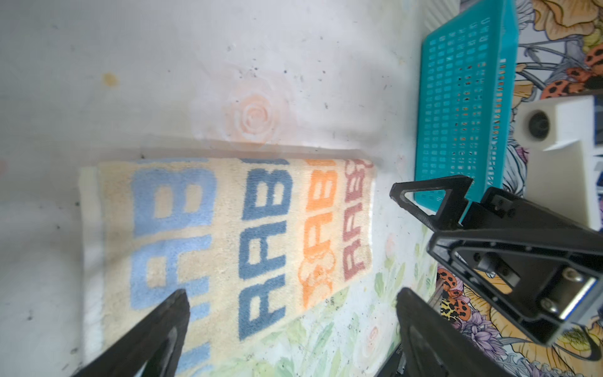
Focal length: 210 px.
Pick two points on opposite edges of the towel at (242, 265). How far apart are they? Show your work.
Real span ≈ 28.3 cm
Edges: (84, 268), (371, 264)
Span in the image = √((371 − 84)² + (268 − 264)²) = 287 px
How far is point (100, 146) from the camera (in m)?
0.11
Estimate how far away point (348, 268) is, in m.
0.25
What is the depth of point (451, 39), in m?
0.33
